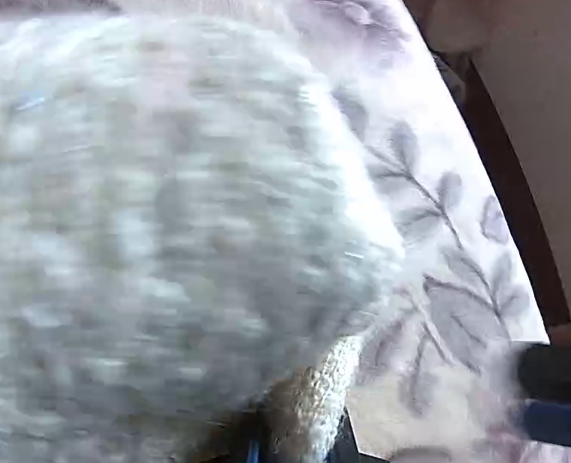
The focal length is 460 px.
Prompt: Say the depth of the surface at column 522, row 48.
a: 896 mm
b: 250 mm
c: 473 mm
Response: a: 896 mm

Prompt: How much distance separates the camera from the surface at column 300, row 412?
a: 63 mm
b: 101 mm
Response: b: 101 mm

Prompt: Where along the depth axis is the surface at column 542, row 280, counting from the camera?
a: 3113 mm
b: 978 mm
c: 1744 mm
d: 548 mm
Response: b: 978 mm

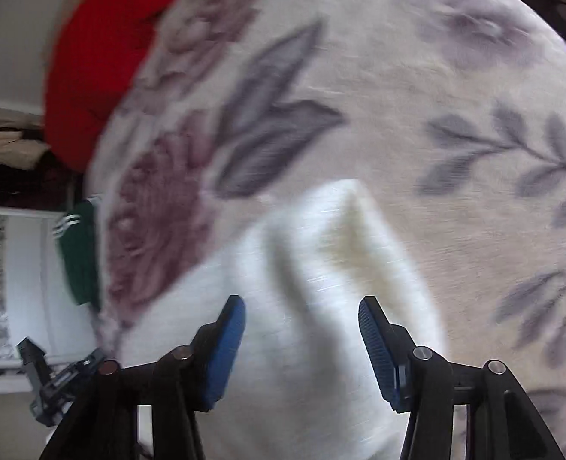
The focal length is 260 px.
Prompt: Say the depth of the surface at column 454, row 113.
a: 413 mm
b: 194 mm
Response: b: 194 mm

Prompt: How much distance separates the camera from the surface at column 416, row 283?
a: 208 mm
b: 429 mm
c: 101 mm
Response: a: 208 mm

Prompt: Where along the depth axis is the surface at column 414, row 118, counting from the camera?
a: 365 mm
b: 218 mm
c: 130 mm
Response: b: 218 mm

